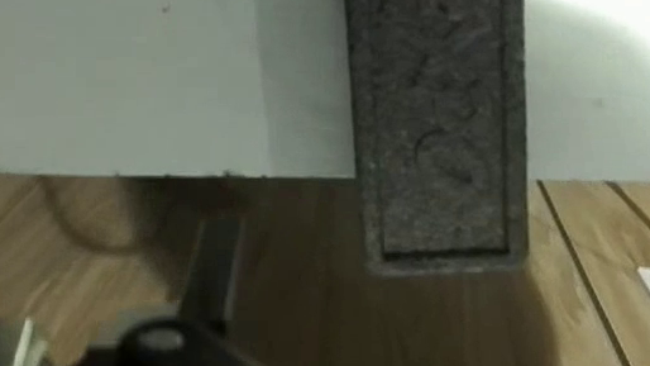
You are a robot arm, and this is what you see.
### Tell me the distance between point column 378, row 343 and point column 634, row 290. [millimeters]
Around 262 millimeters.

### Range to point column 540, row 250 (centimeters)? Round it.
Around 97 centimeters.

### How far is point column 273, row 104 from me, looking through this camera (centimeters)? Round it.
Around 30 centimeters.

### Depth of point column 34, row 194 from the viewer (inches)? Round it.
I'd say 45 inches.

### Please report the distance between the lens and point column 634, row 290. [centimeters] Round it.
Depth: 88 centimeters.

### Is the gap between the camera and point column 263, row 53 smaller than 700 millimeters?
yes

